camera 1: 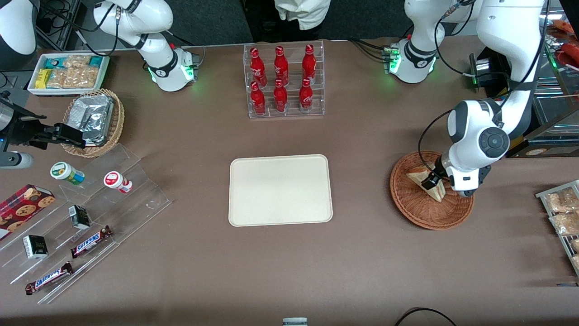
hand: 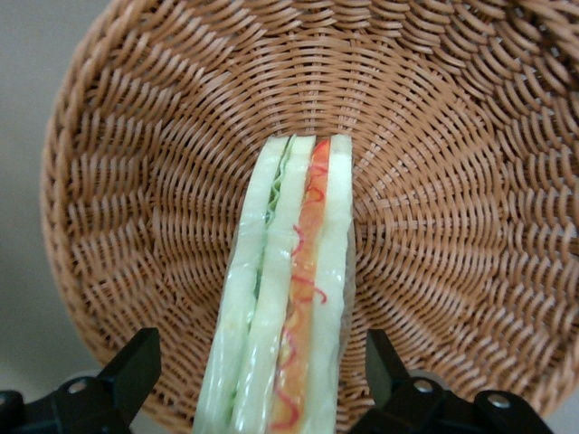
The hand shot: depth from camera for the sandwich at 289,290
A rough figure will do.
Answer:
Measured from the camera, the sandwich at 289,290 is 5 inches away.
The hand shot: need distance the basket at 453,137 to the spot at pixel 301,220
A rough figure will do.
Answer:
The actual distance between the basket at 453,137 and the spot at pixel 301,220 is close to 4 inches.
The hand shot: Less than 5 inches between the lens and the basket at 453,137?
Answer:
Nope
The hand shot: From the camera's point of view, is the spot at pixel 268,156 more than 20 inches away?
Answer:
Nope
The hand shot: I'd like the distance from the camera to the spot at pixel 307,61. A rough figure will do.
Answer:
The z-distance from the camera to the spot at pixel 307,61 is 8 inches.
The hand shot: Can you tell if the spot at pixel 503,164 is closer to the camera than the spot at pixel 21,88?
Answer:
Yep
